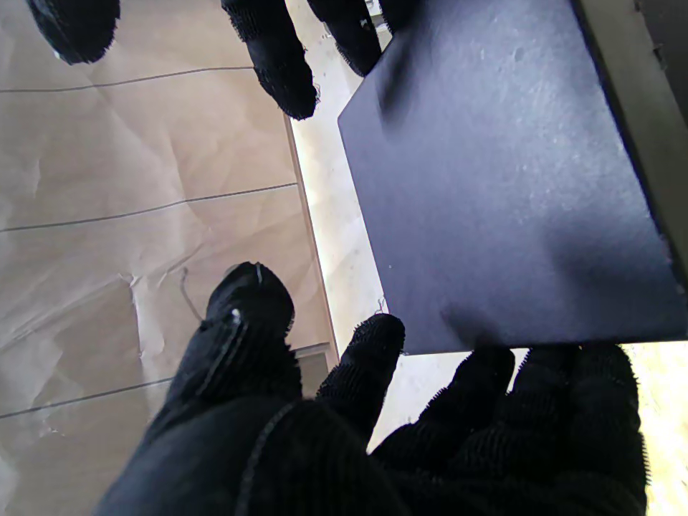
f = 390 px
Q1. If you stretched a string from the lid seen at (509, 194) straight to pixel (525, 394), how long would it be?
A1. 6.5 centimetres

Q2. How far away does the lid seen at (509, 194) sit from the point where this was shot?
A2. 13.1 centimetres

Q3. Compute the depth of pixel (525, 394) in camera coordinates.
A3. 11.1 centimetres

Q4. Distance of pixel (36, 223) from the lens?
A4. 54.0 centimetres

Q5. Next, the distance between pixel (81, 231) and pixel (36, 223).
A5. 5.7 centimetres

Q6. Compute the depth of pixel (81, 231) in camera coordinates.
A6. 54.1 centimetres

Q7. I need to know: is pixel (586, 408) over 20 centimetres from the camera?
A7. no

